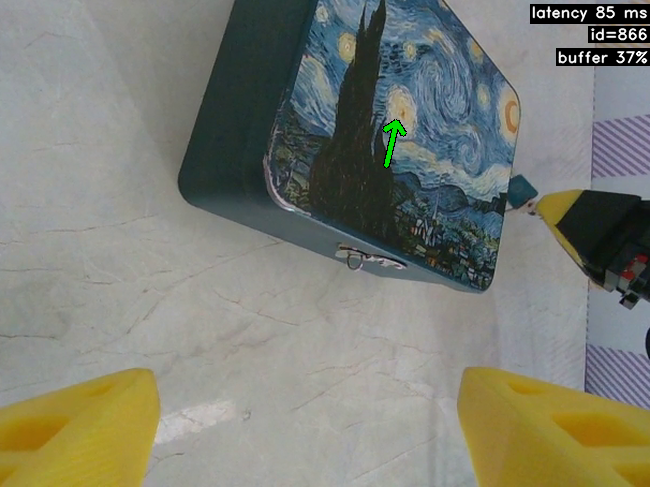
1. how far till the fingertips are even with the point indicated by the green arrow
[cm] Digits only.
11.8
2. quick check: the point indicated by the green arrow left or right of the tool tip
right
